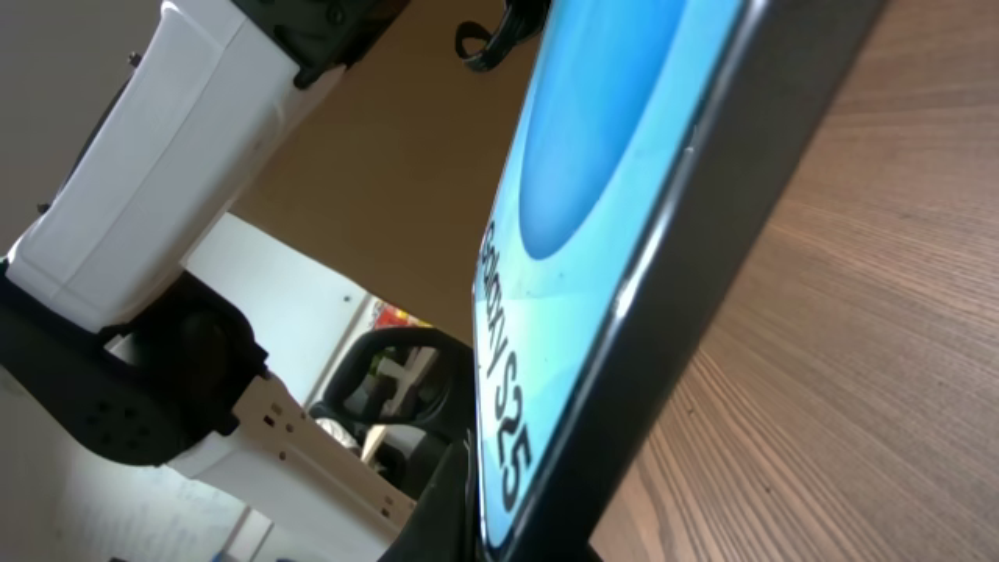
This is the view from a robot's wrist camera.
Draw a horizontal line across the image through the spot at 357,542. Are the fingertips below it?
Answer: No.
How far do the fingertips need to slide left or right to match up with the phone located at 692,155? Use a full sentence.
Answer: The lateral shift required before the jaws line up with the phone located at 692,155 is 1.4 cm right.
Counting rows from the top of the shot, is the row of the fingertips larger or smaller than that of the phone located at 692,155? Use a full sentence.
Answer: The row number is larger for the fingertips.
